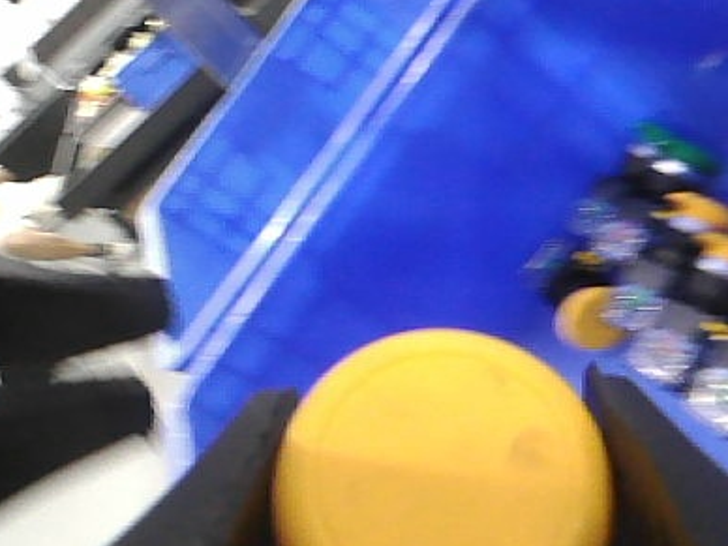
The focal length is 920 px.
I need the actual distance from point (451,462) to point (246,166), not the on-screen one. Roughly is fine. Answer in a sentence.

The direct distance between point (451,462) and point (246,166) works out to 89 cm.

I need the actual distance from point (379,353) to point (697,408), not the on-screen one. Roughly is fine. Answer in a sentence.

The direct distance between point (379,353) and point (697,408) works out to 33 cm.

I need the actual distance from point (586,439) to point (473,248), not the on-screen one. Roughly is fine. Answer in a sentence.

The direct distance between point (586,439) and point (473,248) works out to 45 cm.

